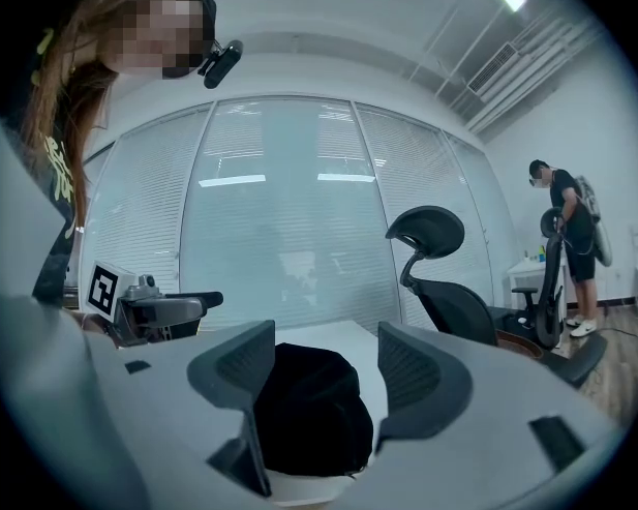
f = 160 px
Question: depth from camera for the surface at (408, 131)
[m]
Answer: 1.053

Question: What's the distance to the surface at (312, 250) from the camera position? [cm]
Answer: 74.4

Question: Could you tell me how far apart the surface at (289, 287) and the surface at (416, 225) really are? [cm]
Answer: 56.2

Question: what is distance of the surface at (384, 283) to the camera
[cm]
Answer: 77.6

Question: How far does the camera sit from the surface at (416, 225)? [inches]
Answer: 15.1

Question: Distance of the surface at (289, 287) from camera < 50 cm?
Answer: no

